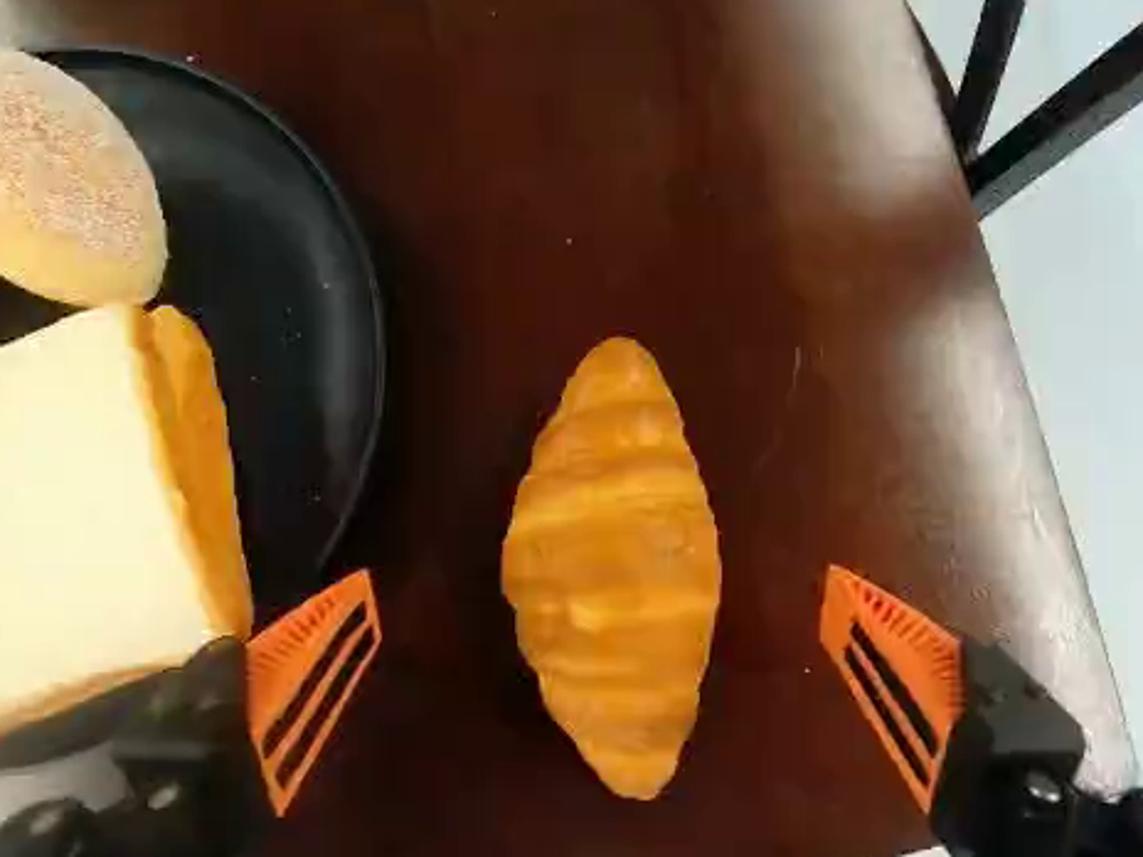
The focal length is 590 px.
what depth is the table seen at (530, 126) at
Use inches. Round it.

about 9 inches

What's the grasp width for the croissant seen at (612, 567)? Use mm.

about 67 millimeters

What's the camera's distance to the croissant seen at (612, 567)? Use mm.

about 166 millimeters

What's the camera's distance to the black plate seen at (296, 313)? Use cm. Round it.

about 21 centimeters

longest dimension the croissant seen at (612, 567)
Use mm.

about 142 millimeters

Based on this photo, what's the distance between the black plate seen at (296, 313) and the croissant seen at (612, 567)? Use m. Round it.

about 0.15 meters

